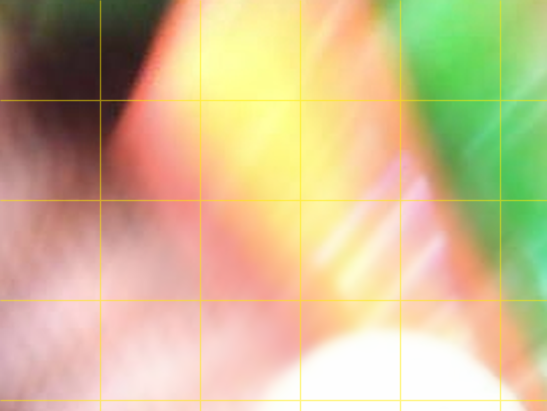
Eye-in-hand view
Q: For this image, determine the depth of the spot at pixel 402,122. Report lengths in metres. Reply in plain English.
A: It's about 0.185 meters away.
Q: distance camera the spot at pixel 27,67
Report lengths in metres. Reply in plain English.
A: Somewhere near 0.198 meters.
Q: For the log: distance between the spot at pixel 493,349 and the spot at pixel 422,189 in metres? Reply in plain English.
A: Best guess: 0.038 meters.
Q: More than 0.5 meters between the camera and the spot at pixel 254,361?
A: no
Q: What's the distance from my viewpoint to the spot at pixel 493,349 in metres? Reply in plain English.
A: 0.190 meters or so.
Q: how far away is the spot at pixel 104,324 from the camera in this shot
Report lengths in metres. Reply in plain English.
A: 0.204 meters.
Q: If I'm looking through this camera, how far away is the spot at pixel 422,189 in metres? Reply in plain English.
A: It's 0.186 meters away.
